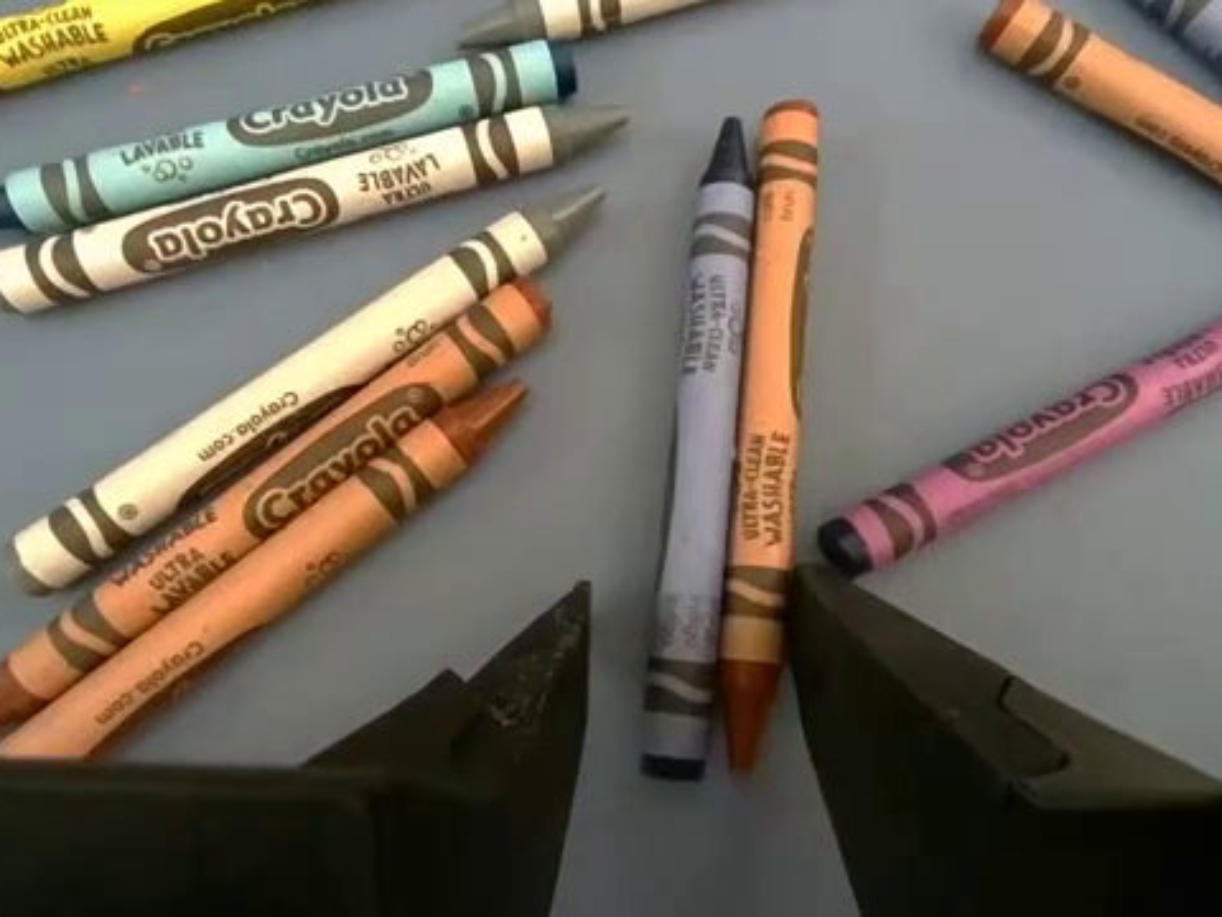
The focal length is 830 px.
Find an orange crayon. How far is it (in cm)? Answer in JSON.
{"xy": [426, 462], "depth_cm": 10.6}
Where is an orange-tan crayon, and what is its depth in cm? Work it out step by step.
Location: (787, 154)
Opposite edges: (743, 773), (796, 102)
Size in the image = √((796 − 743)² + (773 − 102)²) = 673 px
True size ≈ 9.1 cm
Distance from the camera = focal length × true size / size in the image = 830 × 9.1 / 673 = 11.2 cm
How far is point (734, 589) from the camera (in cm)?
10.4
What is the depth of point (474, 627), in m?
0.107
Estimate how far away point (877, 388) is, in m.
0.116
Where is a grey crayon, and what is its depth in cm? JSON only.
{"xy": [681, 683], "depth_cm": 10.2}
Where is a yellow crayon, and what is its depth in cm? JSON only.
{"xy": [47, 42], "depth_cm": 11.7}
